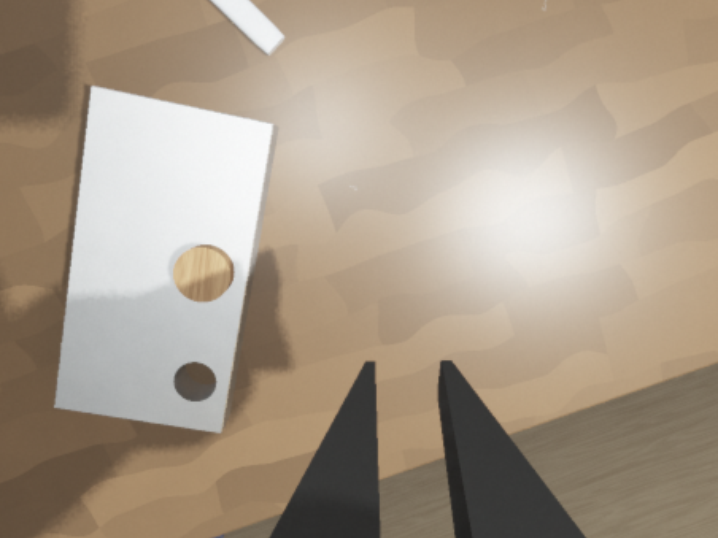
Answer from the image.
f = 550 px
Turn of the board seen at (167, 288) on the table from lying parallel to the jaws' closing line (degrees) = 78 deg
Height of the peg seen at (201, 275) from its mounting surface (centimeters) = 0.9 cm
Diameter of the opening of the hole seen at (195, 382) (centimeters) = 1.8 cm
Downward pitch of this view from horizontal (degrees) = 79 deg
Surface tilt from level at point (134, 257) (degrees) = 0 deg
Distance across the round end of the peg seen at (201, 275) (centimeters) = 2.2 cm
